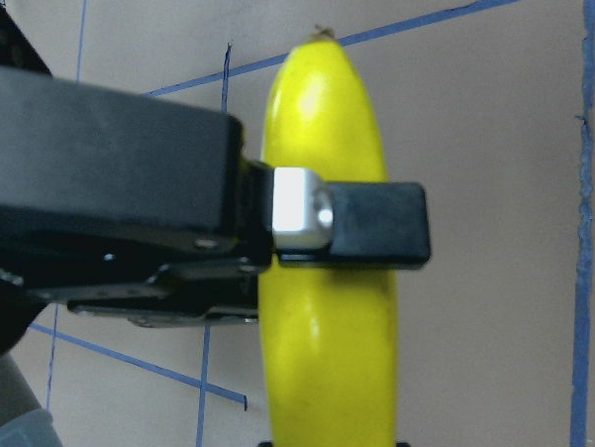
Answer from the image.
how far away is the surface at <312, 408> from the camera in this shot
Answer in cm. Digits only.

12.6

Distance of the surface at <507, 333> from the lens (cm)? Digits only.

36.3

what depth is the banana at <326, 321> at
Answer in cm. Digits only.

12.5

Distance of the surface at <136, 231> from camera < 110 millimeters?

Yes.

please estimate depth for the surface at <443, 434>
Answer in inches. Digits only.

15.2

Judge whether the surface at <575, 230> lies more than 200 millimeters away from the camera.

Yes.

